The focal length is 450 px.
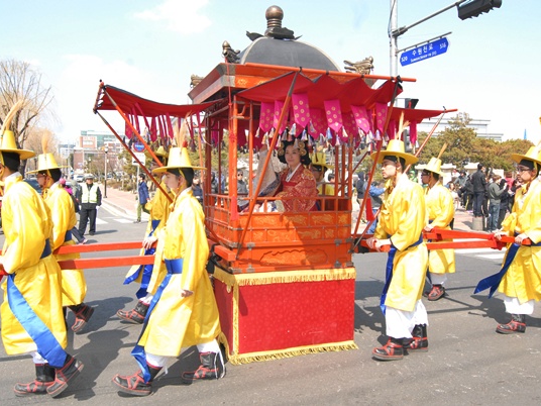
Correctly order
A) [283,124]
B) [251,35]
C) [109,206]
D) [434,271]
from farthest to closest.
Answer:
[109,206] → [434,271] → [251,35] → [283,124]

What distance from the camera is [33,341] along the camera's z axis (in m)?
3.30

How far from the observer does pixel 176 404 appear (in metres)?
3.35

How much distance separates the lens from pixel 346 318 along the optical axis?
4.44 meters

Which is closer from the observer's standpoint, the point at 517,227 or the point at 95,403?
the point at 95,403

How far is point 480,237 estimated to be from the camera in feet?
16.8

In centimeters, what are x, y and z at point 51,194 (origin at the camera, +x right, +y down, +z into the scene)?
(-231, -9, 480)

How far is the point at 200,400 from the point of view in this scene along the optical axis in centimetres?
341

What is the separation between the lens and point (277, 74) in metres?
4.18

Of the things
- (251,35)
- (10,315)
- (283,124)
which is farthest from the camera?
(251,35)

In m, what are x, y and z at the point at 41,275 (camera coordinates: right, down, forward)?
(-1.69, 0.53, 3.36)

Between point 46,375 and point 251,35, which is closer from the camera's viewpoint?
point 46,375

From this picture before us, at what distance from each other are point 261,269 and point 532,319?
11.9 ft

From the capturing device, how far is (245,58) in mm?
4464

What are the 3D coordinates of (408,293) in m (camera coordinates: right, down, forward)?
(1.26, 0.83, 4.16)

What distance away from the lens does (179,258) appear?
3563 mm

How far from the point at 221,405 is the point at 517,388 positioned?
7.76 feet

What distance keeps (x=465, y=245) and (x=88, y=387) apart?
383 cm

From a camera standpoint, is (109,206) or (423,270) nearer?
(423,270)

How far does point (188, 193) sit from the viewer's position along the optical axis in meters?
3.69

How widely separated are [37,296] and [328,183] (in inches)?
128

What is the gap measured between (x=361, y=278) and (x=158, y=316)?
497cm

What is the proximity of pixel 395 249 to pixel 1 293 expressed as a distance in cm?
556
